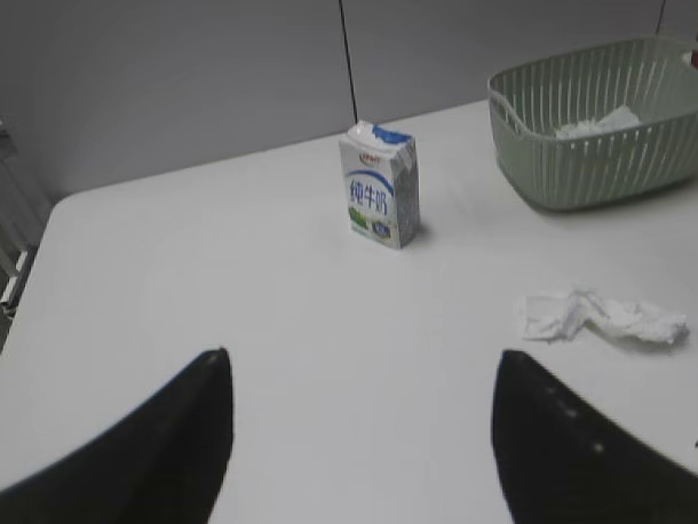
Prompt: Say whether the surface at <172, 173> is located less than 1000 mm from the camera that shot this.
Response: Yes.

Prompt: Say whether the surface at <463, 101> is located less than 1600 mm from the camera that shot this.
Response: Yes.

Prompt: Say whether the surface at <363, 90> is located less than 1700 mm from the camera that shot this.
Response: Yes.

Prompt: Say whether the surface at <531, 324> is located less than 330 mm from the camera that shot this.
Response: No.

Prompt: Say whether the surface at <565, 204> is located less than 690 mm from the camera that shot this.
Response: Yes.

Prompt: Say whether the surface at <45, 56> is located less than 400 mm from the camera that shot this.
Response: No.

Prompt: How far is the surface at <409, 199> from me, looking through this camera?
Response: 529 mm.

